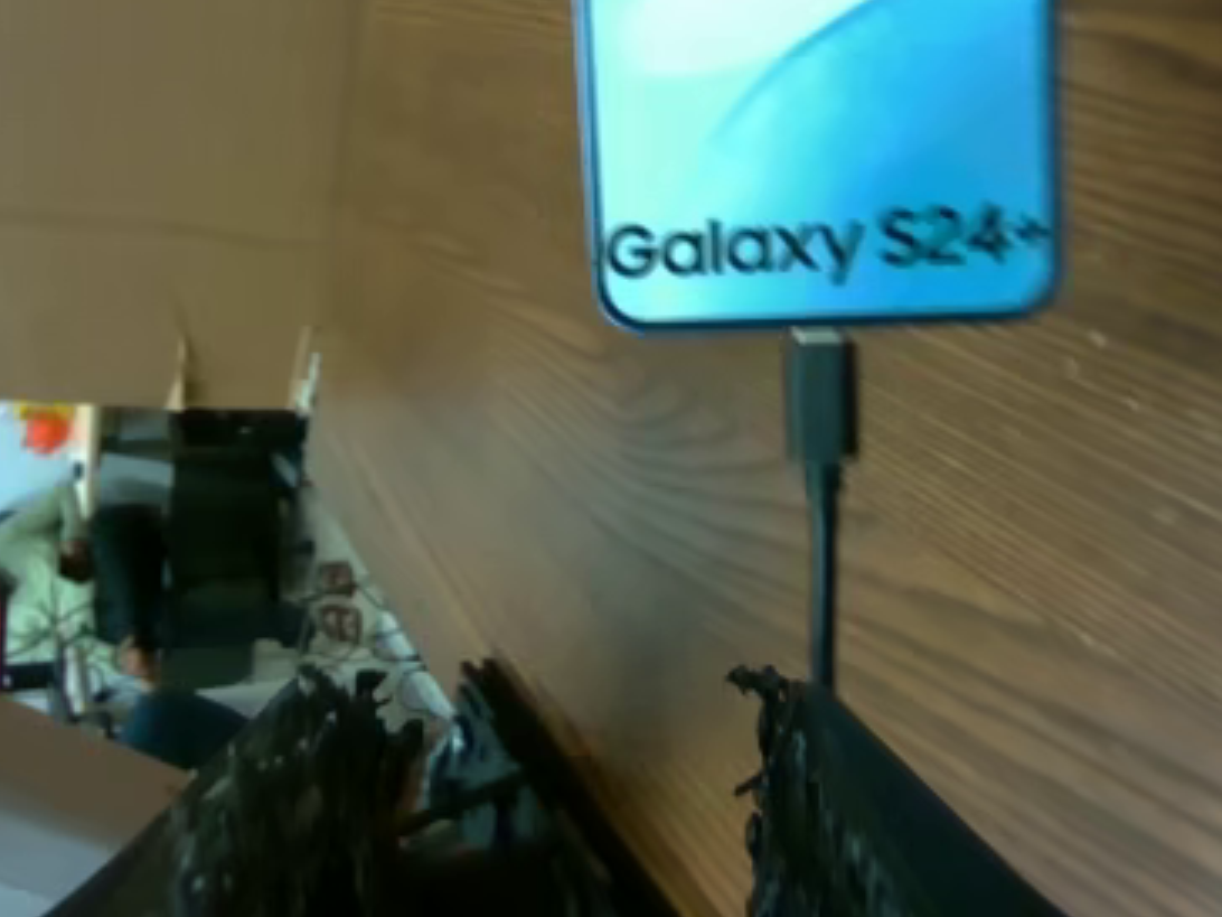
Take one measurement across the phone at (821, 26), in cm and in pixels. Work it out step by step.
Real size ≈ 7.3 cm
Opposite edges: (579, 33), (1053, 20)
Apparent size = sqrt((1053 - 579)^2 + (33 - 20)^2) = 474 px
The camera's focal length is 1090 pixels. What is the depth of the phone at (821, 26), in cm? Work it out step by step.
Depth = focal length * real size / apparent size = 1090 * 7.3 / 474 = 16.8 cm
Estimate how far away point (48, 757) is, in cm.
32.5
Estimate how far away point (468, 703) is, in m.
0.584
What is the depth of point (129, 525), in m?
2.778
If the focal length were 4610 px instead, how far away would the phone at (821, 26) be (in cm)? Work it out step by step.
Depth = focal length * real size / apparent size = 4610 * 7.3 / 474 = 71.0 cm
